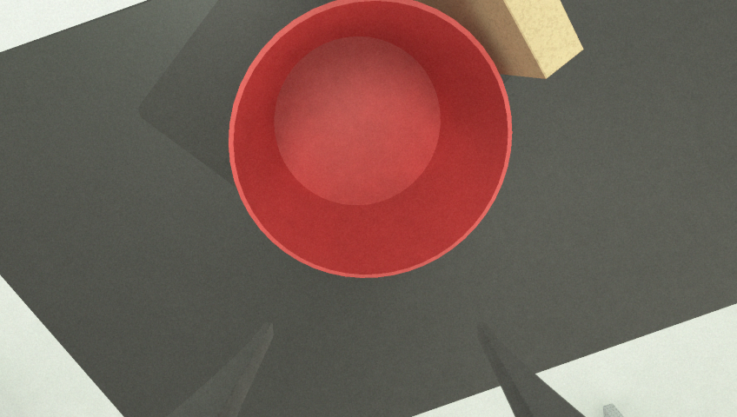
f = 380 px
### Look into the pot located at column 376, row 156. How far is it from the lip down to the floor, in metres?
0.131 meters

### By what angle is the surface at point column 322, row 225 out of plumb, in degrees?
9 deg

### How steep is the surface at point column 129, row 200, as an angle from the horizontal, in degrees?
0 deg

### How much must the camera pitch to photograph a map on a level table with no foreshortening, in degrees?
23 deg

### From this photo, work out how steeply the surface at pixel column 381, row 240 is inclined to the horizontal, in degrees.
83 deg

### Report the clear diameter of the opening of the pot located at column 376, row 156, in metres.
0.225 meters

